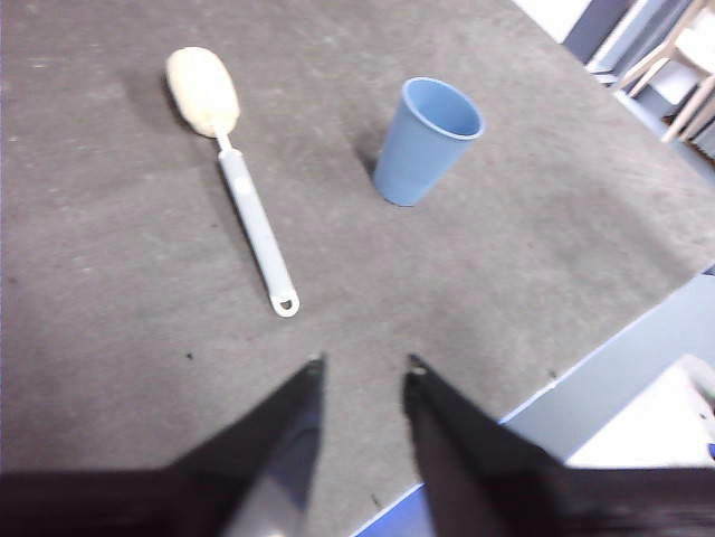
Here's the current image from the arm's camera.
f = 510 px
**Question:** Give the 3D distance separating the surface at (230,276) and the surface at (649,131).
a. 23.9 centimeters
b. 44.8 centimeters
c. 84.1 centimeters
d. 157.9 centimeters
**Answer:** c

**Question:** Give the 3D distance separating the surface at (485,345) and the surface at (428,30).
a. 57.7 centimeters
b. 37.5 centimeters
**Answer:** a

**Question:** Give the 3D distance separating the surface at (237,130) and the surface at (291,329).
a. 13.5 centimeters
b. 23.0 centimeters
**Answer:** b

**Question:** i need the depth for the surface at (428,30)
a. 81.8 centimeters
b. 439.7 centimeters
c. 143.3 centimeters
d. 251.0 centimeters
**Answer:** a

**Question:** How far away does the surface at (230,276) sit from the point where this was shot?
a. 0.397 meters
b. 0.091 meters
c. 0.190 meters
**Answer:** a

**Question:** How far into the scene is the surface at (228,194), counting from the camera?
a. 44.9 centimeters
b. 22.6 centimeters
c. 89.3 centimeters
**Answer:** a

